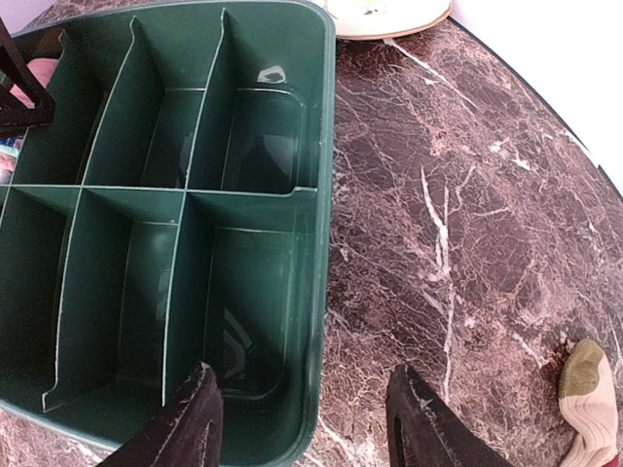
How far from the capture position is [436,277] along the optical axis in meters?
0.210

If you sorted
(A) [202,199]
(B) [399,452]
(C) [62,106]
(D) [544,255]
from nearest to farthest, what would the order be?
(B) [399,452]
(A) [202,199]
(C) [62,106]
(D) [544,255]

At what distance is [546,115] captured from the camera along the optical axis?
0.825 feet

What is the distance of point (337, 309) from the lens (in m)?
0.203

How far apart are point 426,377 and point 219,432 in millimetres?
157

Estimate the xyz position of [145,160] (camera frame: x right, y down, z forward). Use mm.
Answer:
(-111, -52, 214)

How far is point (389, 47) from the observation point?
256 mm

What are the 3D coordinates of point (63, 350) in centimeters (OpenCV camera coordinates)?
(-11.7, 5.7, 12.7)

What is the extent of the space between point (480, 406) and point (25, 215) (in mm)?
326

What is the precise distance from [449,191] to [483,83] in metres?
0.125

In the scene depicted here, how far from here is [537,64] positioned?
250 millimetres

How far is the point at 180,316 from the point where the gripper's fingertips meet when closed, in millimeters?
78

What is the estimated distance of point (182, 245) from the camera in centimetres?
14.5

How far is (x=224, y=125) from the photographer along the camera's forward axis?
20.4 centimetres

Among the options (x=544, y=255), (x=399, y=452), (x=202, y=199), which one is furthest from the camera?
(x=544, y=255)

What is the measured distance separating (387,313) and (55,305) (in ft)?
0.755

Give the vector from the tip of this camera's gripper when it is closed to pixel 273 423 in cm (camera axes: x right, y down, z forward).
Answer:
(-1.6, 4.5, 5.7)

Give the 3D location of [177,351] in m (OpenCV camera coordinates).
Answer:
(-0.058, 0.055, 0.142)

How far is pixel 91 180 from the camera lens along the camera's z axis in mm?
149

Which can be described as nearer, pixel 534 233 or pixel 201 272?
pixel 201 272

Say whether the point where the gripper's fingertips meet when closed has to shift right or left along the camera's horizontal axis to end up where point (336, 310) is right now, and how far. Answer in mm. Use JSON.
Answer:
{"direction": "right", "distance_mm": 20}

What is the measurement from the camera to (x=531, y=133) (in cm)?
24.4

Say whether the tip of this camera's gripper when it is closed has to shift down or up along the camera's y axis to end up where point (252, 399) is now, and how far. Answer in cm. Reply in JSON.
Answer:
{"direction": "down", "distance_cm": 4.9}

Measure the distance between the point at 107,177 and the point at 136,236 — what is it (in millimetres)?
51

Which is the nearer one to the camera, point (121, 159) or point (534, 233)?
point (121, 159)

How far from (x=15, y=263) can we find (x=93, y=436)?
0.119 metres
